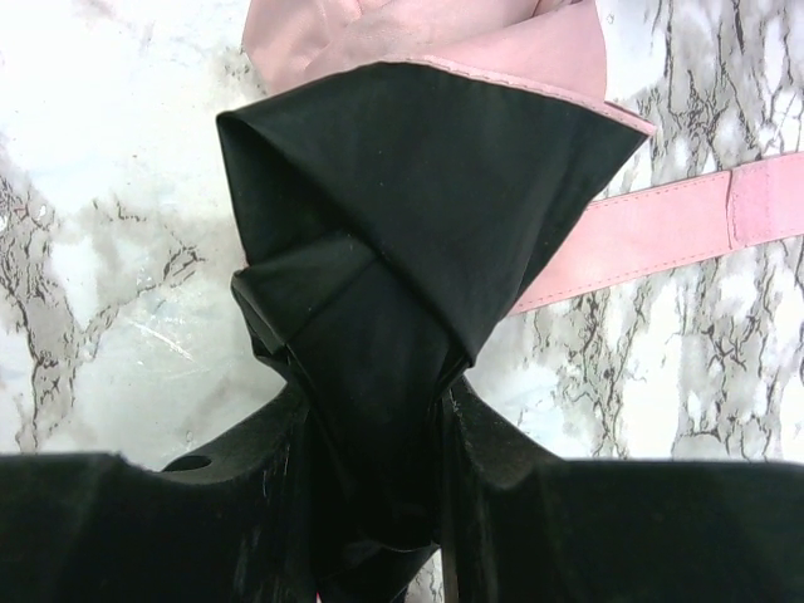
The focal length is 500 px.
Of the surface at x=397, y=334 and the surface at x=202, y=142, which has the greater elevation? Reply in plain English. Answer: The surface at x=397, y=334 is higher.
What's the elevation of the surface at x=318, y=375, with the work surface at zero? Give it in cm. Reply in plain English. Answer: It's 7.2 centimetres up.
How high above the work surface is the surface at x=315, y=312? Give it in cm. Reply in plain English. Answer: Its height is 7.4 centimetres.
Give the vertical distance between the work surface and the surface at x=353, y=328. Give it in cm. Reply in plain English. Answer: Its height is 7.2 centimetres.
